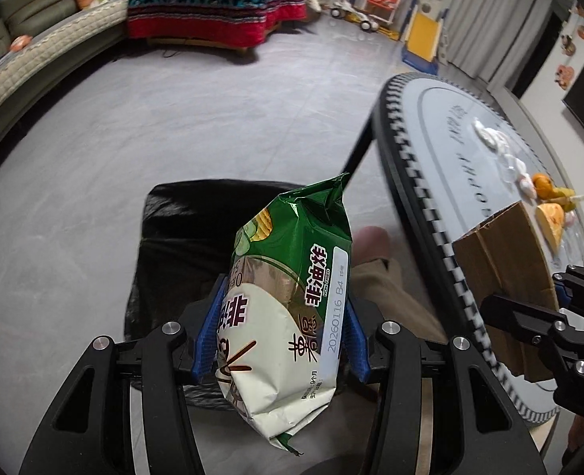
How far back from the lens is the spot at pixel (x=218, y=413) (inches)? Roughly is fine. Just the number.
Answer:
17
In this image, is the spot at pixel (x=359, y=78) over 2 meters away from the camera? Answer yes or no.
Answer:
No.
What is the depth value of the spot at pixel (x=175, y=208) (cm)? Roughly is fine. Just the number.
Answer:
39
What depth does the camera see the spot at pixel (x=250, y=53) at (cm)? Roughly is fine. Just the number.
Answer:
109
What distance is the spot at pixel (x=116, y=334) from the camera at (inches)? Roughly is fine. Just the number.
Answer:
17
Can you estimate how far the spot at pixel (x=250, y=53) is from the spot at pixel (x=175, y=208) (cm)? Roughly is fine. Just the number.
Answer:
121
